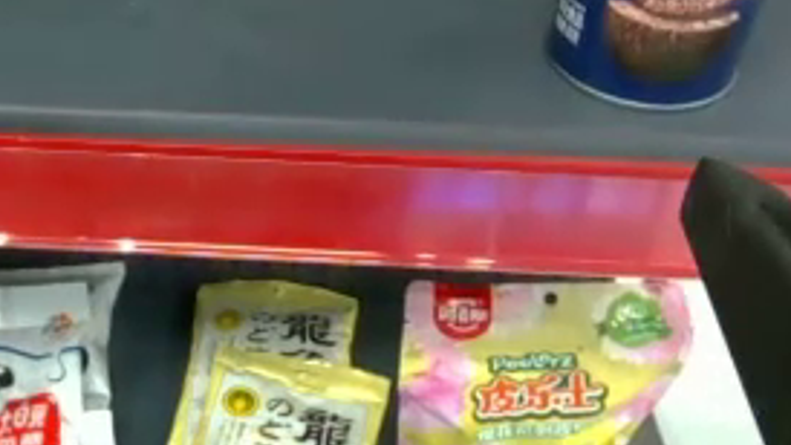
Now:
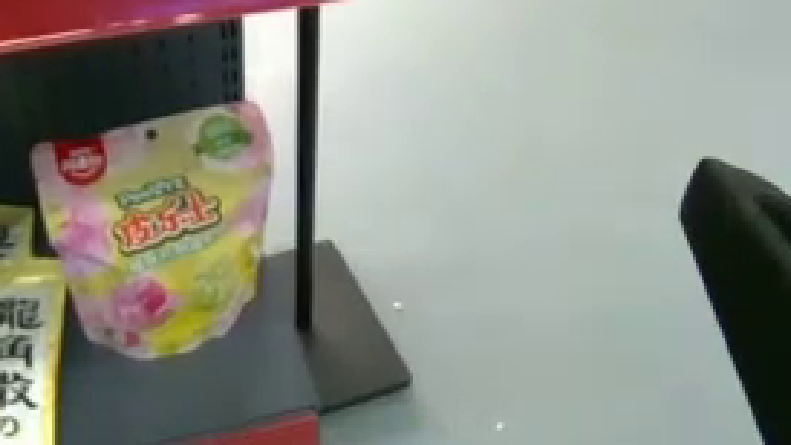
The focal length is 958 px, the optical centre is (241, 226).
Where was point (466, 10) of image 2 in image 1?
out of view
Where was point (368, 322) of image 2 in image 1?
out of view
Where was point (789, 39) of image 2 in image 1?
out of view
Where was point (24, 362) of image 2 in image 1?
out of view
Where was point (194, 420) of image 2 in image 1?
out of view
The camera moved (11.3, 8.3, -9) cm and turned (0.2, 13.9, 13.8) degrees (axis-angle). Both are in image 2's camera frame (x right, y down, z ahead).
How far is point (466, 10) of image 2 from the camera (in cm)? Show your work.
In image 1: out of view, so can't triangulate
Estimated depth: about 221.5 cm
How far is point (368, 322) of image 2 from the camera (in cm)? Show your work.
In image 1: out of view, so can't triangulate
Estimated depth: about 148.6 cm
